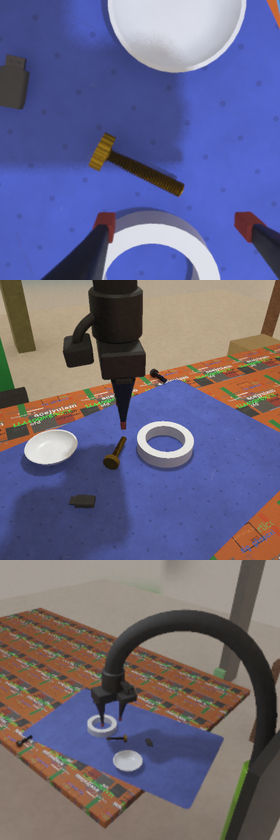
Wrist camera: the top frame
The spot at pixel (73, 243) and the bowl at (176, 31) sit about 19.1 centimeters from each other.
The distance between the lens and the bolt at (132, 166) is 18.5 centimeters.
Along the camera's viewing axis, the bowl at (176, 31) is 18.8 centimeters out.
The bolt at (132, 166) and the plug at (12, 83) sit about 10.9 centimeters from each other.
Measured from the camera, the plug at (12, 83) is 18.3 centimeters away.
Looking through the camera, the spot at pixel (43, 165) is about 20.2 centimeters away.
